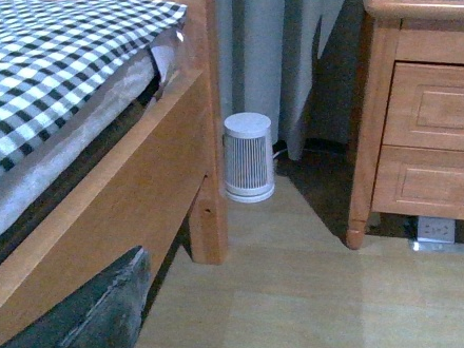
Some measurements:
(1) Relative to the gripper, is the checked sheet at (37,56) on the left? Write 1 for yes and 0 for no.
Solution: 1
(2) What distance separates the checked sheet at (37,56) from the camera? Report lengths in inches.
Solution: 12.3 inches
